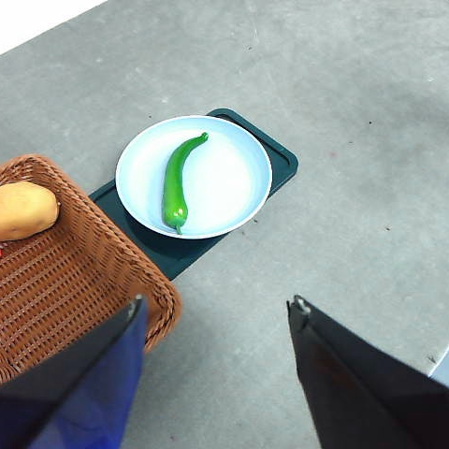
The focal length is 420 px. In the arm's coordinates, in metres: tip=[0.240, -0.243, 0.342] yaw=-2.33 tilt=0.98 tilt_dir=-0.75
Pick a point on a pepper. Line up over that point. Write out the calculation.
Pepper: pixel (176, 182)
Spot straight below the gripper: below the picture
Error right in the picture ≈ -0.059 m
Error up in the picture ≈ 0.308 m
Picture right, in the arm's axes = (cos(yaw), sin(yaw)) = (cos(-2.33), sin(-2.33)) = (-0.688, -0.725)
Picture up, in the arm's axes = (-sin(yaw), cos(yaw)) = (0.725, -0.688)
Move = error right × picture right + error up × picture up = -0.059 × (-0.688, -0.725) + 0.308 × (0.725, -0.688) = (0.264, -0.169) m
Target = tip + move = (0.240, -0.243) + (0.264, -0.169) = (0.504, -0.412) m
Distance to move = √(0.264² + (-0.169)²) = 0.313 m
Already lined up (within 0.02 m)? 0.313 ≥ 0.02, so no
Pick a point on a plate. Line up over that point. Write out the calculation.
Plate: pixel (231, 187)
Spot straight below the gripper: below the picture
Error right in the picture ≈ 0.013 m
Error up in the picture ≈ 0.318 m
Picture right, in the arm's axes = (cos(yaw), sin(yaw)) = (cos(-2.33), sin(-2.33)) = (-0.688, -0.725)
Picture up, in the arm's axes = (-sin(yaw), cos(yaw)) = (0.725, -0.688)
Move = error right × picture right + error up × picture up = 0.013 × (-0.688, -0.725) + 0.318 × (0.725, -0.688) = (0.222, -0.228) m
Target = tip + move = (0.240, -0.243) + (0.222, -0.228) = (0.462, -0.471) m
Distance to move = √(0.222² + (-0.228)²) = 0.318 m
Already lined up (within 0.02 m)? 0.318 ≥ 0.02, so no
